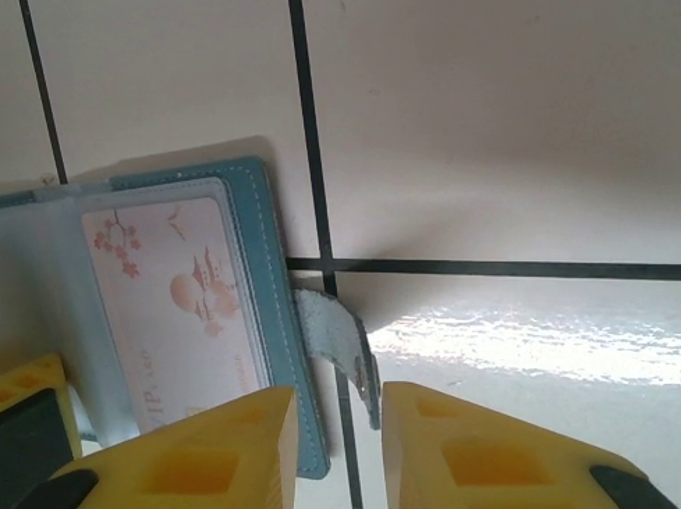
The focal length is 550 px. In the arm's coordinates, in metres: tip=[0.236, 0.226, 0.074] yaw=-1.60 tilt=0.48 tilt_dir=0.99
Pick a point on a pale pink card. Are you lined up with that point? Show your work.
Pale pink card: at (174, 303)
Spot straight below the gripper: (432, 289)
Offset right in the image ≈ -0.086 m
Offset up in the image ≈ -0.015 m
Image right, in the arm's axes = (cos(yaw), sin(yaw)) = (cos(-1.60), sin(-1.60)) = (-0.029, -1.000)
Image up, in the arm's axes = (-sin(yaw), cos(yaw)) = (1.000, -0.029)
Move = offset right × image right + offset up × image up = -0.086 × (-0.029, -1.000) + (-0.015) × (1.000, -0.029) = (-0.013, 0.086) m
Goal = tip + move = (0.236, 0.226) + (-0.013, 0.086) = (0.223, 0.312) m
Length of the move = √((-0.013)² + 0.086²) = 0.087 m
Lined up (within 0.02 m)? 0.087 ≥ 0.02, so no
